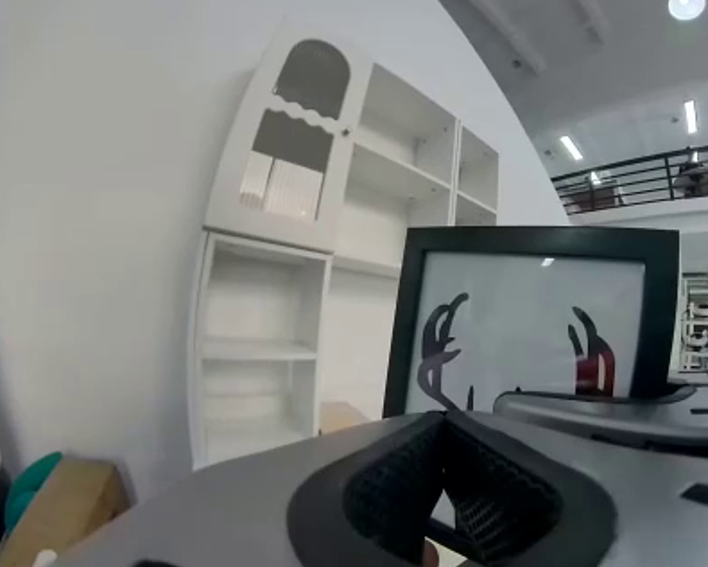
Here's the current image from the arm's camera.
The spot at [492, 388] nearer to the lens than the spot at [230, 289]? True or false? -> True.
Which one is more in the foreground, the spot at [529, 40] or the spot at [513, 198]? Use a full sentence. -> Between the spot at [529, 40] and the spot at [513, 198], the lens is nearest to the spot at [513, 198].
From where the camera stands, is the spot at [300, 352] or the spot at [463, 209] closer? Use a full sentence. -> Weighing the spot at [300, 352] against the spot at [463, 209] for camera distance, the nearer is the spot at [300, 352].
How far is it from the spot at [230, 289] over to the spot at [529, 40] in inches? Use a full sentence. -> The distance from the spot at [230, 289] to the spot at [529, 40] is 158.5 inches.
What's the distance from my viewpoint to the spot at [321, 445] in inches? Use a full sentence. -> By my estimate, the spot at [321, 445] is 3.2 inches from the camera.
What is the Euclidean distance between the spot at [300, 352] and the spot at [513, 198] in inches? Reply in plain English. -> Straight-line distance, the spot at [300, 352] to the spot at [513, 198]: 62.1 inches.
